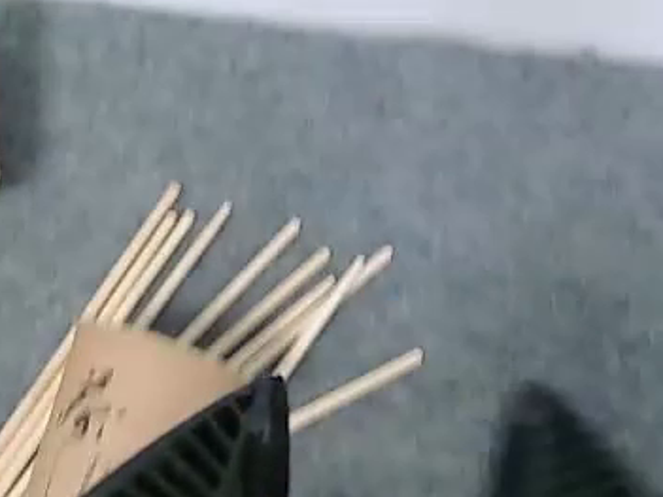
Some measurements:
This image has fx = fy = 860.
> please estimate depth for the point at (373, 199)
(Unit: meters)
Close to 0.421 meters.
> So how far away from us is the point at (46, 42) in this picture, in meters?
Around 0.450 meters.
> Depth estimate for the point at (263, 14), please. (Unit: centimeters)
Maybe 47.8 centimeters.
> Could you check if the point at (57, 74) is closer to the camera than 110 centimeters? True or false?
true
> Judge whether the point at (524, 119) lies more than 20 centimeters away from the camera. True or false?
true
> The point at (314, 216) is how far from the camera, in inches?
16.3 inches from the camera.
